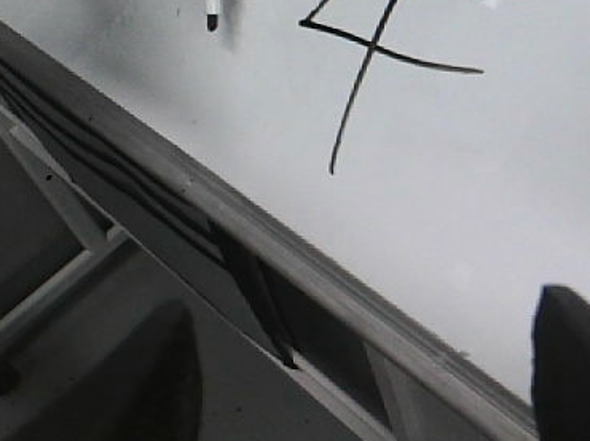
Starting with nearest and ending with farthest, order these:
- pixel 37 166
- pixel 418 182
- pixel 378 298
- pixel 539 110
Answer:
1. pixel 539 110
2. pixel 418 182
3. pixel 378 298
4. pixel 37 166

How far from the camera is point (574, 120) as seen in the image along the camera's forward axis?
0.25 meters

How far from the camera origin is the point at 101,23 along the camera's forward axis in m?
0.43

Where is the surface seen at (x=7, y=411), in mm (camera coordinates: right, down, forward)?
(-459, 303, 1355)

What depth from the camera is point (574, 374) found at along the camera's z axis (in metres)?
0.10

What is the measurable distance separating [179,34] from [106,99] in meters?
0.07

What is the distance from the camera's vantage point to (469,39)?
0.27 metres

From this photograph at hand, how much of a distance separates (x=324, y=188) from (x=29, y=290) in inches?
46.18

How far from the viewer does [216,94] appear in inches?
14.67

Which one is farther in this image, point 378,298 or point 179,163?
point 179,163

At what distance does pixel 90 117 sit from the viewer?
17.18 inches

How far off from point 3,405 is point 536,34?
4.218 ft

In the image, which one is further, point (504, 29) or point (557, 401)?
point (504, 29)

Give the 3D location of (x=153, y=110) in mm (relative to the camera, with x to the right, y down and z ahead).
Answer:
(-72, -57, 407)

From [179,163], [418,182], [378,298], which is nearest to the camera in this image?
[418,182]

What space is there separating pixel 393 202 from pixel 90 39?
8.74 inches

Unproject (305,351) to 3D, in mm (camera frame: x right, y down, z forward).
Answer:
(10, 117, 724)

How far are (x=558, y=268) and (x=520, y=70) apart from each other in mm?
69

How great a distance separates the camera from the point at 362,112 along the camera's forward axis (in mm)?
312

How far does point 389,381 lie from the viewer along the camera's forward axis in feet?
1.70

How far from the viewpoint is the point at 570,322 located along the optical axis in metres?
0.10

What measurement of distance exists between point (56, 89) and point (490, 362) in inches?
11.62

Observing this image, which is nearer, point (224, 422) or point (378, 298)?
point (378, 298)
